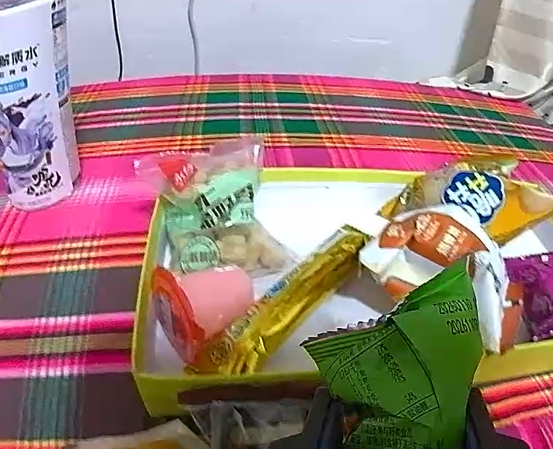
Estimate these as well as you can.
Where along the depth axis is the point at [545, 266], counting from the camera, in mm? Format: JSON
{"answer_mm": 232}
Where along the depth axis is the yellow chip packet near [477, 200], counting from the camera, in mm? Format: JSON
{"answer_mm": 241}
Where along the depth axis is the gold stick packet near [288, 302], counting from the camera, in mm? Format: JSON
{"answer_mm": 214}
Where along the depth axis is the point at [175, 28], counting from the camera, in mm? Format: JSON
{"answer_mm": 681}
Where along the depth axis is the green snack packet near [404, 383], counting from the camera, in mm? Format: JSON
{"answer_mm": 94}
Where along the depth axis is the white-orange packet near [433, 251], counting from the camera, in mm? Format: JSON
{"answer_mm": 200}
